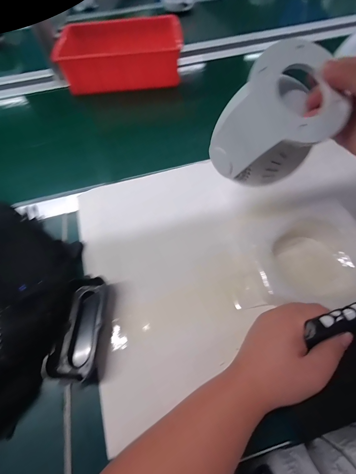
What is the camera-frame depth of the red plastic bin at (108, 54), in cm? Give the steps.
Edges: (50, 58), (183, 45)
True size across the line of sight ≈ 34.1 cm
Size in the image = √((183 - 50)² + (58 - 45)²) = 134 px
Focal length ≈ 220 px
Distance from the camera = focal length · true size / size in the image = 220 · 34.1 / 134 = 56.0 cm
